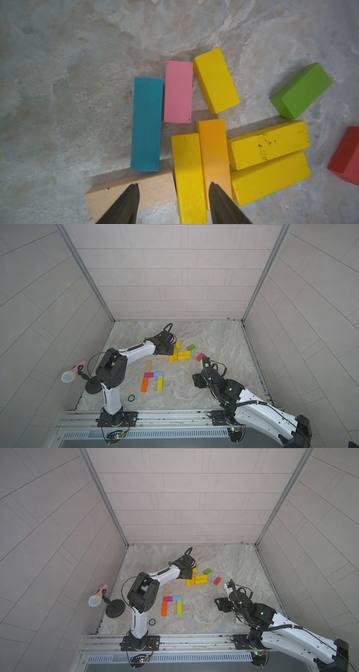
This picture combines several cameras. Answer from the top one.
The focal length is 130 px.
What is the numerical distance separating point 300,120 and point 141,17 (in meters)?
0.206

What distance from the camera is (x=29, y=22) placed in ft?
0.405

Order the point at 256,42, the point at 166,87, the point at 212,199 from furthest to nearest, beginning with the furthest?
the point at 256,42, the point at 166,87, the point at 212,199

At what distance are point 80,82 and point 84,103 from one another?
21 millimetres

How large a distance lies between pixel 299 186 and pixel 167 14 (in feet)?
0.791

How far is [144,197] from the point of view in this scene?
12.9 centimetres

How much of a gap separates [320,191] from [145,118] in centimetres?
22.7

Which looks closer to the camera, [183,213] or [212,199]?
[212,199]

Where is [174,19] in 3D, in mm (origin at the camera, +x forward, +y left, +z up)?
(136, 0, 100)

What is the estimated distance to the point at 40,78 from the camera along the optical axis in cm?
12.5

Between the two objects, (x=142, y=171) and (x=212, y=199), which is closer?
(x=212, y=199)

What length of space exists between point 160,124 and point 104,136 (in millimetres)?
60

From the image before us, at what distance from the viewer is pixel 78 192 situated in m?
0.129

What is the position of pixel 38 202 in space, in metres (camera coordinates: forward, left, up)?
(0.125, 0.137, -0.080)

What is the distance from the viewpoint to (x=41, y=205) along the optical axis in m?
0.126

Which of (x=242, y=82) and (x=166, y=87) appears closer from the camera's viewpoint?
(x=166, y=87)

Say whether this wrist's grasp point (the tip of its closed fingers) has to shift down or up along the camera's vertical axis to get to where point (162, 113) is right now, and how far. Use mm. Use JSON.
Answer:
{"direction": "up", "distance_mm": 54}

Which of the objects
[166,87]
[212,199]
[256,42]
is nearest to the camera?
[212,199]

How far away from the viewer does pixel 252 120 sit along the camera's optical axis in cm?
15.0

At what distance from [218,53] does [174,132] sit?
0.302ft

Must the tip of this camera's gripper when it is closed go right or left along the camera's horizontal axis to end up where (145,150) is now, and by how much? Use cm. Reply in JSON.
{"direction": "left", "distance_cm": 2.9}

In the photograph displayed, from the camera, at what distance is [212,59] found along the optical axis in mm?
131

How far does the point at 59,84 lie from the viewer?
0.414ft

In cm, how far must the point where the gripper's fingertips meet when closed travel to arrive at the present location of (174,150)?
3.8

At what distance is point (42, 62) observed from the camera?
125mm

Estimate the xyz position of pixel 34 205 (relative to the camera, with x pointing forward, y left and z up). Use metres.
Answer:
(0.125, 0.141, -0.082)

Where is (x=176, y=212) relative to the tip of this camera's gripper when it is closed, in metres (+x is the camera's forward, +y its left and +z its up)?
(0.043, -0.003, -0.047)
